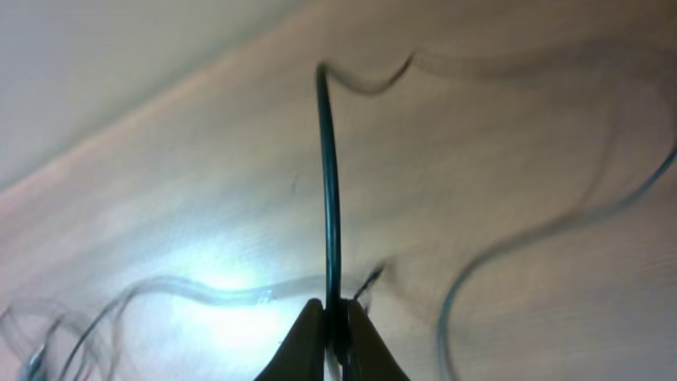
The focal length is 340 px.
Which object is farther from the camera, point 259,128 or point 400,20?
point 259,128

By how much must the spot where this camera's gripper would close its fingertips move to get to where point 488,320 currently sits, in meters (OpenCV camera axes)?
(0.121, 0.068, 0.173)

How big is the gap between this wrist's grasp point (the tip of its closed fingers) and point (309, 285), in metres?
0.25

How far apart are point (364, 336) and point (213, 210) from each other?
1.188ft

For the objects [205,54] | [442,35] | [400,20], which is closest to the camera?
[442,35]

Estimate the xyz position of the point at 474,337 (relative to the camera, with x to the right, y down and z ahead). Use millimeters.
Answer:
(110, 116, 269)

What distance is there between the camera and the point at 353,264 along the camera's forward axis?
12.62 inches

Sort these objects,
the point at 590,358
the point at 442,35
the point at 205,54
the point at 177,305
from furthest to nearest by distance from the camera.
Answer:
the point at 205,54 > the point at 177,305 > the point at 442,35 > the point at 590,358

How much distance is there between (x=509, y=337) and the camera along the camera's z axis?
0.26m

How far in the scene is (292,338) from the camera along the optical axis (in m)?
0.07

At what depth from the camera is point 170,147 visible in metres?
0.45

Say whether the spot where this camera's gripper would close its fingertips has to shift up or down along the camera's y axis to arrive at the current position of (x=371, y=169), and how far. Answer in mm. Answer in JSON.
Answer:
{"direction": "up", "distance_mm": 54}

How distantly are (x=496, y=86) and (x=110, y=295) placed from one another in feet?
1.66

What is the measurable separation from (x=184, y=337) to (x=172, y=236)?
0.12 meters

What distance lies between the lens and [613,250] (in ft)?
0.81

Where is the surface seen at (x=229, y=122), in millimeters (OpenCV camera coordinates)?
(-131, -83, 422)

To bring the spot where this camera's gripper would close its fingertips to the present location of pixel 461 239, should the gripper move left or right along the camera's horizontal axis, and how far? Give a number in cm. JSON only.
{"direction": "right", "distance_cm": 10.7}

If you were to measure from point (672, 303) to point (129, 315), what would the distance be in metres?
0.52

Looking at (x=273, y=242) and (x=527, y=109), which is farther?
(x=273, y=242)

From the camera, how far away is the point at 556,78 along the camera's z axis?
0.946ft

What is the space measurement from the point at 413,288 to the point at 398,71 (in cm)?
21.2

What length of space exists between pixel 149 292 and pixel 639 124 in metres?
0.51

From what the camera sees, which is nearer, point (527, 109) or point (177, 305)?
point (527, 109)

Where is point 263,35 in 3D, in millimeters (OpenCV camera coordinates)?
(-90, -196, 434)

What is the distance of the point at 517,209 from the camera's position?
278 millimetres

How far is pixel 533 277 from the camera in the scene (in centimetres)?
26.3

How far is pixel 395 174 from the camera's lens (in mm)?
325
